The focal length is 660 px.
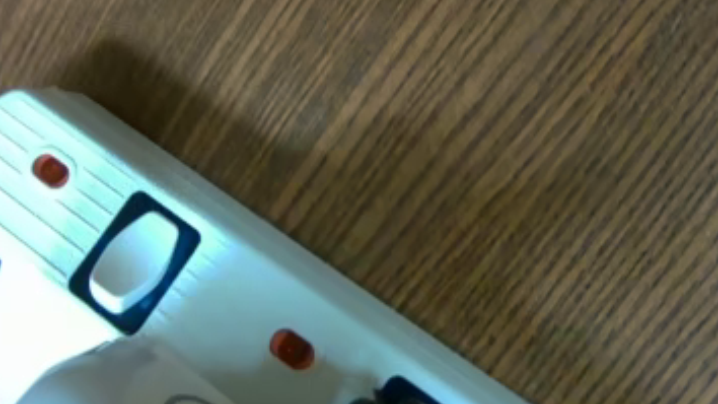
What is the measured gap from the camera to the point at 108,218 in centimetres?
11.6

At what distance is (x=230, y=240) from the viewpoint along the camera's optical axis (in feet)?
0.37

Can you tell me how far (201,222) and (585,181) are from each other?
2.58 inches

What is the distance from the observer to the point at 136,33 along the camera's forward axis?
0.14m

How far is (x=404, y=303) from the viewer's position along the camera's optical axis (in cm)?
12.2

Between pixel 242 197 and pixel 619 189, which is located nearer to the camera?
pixel 619 189

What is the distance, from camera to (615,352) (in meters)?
0.11

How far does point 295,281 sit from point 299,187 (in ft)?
0.07

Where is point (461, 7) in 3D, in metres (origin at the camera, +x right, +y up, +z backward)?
(0.018, 0.034, -0.115)

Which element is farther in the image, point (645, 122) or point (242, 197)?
point (242, 197)

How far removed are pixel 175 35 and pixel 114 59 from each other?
15 mm

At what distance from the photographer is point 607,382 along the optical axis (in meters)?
0.11

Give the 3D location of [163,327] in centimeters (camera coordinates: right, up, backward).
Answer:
(-3.2, -2.1, -11.2)

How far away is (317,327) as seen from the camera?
108 millimetres

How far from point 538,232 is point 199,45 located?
75mm

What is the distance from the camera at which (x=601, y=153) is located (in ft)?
0.36

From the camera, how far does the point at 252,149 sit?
130 millimetres

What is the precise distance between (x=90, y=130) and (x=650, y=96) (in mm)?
98

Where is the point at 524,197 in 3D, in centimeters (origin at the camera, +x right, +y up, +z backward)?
(2.9, 0.1, -11.4)

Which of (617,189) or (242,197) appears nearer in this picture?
(617,189)
